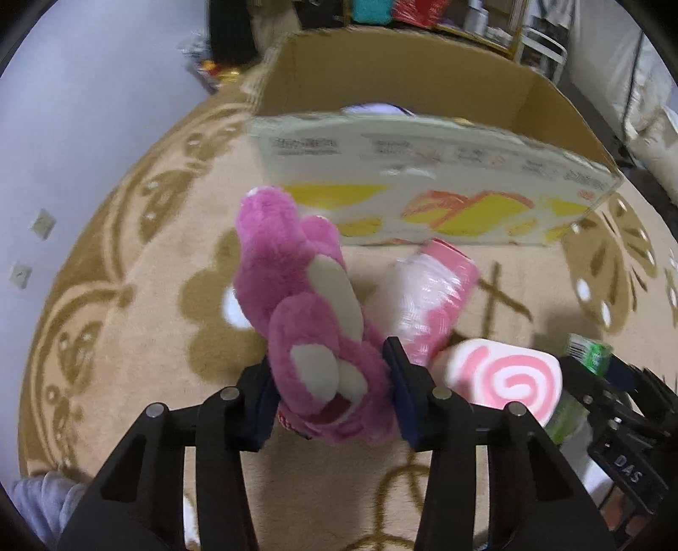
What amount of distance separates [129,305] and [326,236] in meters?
0.179

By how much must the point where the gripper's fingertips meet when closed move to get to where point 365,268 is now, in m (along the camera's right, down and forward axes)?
(0.021, -0.040, 0.050)

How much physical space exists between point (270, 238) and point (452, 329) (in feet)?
0.444

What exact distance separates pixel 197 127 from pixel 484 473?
478 mm

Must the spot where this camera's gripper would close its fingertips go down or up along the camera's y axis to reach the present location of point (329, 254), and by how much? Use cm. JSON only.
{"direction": "up", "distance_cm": 4.4}

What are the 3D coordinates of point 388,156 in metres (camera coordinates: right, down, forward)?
(0.023, -0.052, 0.104)

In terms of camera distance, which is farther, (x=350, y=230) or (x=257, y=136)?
(x=350, y=230)

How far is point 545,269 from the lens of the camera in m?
0.179

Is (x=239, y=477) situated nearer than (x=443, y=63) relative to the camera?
Yes

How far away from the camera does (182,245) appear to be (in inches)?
7.49

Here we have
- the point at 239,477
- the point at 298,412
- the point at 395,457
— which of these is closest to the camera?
the point at 239,477

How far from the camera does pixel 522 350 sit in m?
0.109

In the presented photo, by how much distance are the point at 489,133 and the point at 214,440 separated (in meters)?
0.144

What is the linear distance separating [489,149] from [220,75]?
1.165 meters

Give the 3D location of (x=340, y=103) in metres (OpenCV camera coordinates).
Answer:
(0.005, -0.163, 0.208)

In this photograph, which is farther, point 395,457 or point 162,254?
point 162,254

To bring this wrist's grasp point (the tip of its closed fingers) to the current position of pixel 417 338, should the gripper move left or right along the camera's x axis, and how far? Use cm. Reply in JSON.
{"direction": "right", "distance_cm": 4.7}

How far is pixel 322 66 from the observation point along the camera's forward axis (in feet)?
0.552

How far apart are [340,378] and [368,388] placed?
13 millimetres

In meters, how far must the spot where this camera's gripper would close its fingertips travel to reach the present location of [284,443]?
0.074

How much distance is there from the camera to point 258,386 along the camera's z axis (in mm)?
77

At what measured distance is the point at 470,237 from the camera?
17.6 centimetres

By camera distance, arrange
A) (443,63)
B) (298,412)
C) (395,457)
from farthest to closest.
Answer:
(443,63) > (395,457) > (298,412)

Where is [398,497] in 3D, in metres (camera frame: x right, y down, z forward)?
(0.040, 0.141, 0.119)

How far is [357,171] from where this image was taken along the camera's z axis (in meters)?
0.113

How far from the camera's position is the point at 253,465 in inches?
5.01

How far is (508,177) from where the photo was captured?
0.109 meters
